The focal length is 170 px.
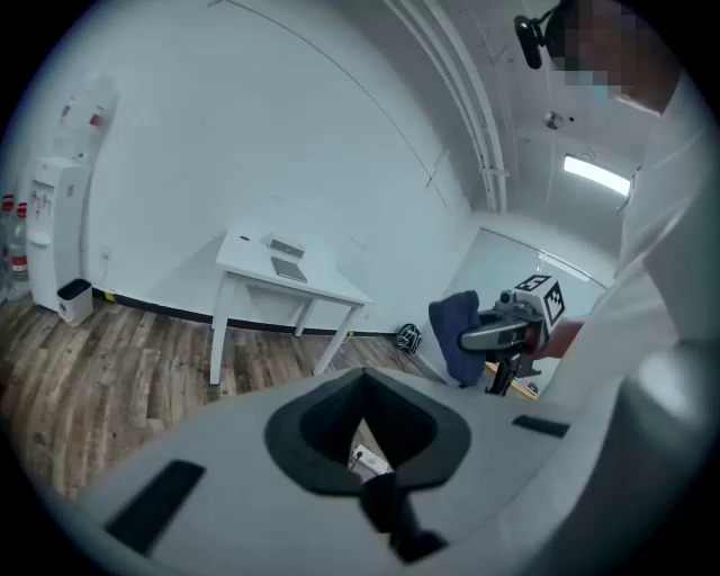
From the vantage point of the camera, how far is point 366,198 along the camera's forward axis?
4.112 ft

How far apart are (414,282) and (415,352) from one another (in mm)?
1082

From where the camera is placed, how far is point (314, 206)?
107.0 centimetres

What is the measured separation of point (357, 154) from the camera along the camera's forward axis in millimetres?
1027

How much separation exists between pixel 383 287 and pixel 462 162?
6.253 ft

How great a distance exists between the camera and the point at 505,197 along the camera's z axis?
5.538ft

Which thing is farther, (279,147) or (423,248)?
(423,248)

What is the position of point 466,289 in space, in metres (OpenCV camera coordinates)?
(1.532, 0.046, 2.242)

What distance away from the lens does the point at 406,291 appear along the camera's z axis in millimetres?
2264

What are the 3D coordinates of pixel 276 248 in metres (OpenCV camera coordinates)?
(-0.511, -0.233, 0.948)

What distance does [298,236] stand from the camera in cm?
111.5

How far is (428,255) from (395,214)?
901 millimetres

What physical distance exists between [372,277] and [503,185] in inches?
78.32

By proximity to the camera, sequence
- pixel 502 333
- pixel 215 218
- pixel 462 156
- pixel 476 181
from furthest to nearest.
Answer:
pixel 476 181 → pixel 462 156 → pixel 215 218 → pixel 502 333

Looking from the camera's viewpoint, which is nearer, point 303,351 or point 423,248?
point 303,351

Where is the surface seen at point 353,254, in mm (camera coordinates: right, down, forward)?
(-63, -277, 1459)

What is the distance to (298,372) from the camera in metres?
1.091

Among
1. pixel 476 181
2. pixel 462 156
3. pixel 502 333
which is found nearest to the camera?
pixel 502 333

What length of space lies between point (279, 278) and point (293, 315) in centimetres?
80.9

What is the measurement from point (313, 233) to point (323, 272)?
0.324 metres

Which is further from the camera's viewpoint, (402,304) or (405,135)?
(402,304)

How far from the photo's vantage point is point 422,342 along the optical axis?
2.472 meters

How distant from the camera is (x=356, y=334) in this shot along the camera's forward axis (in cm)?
200.4
